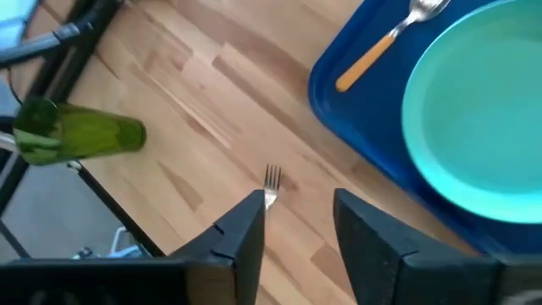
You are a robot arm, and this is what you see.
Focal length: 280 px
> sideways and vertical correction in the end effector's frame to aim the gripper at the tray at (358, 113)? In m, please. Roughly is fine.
right 0.11 / down 0.03
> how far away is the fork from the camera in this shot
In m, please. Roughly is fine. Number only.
0.43
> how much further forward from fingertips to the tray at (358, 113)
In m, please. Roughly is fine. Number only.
0.29
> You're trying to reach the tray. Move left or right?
right
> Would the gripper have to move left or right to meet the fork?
left
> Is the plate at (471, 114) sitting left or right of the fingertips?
right
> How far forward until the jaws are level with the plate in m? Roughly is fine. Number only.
0.25
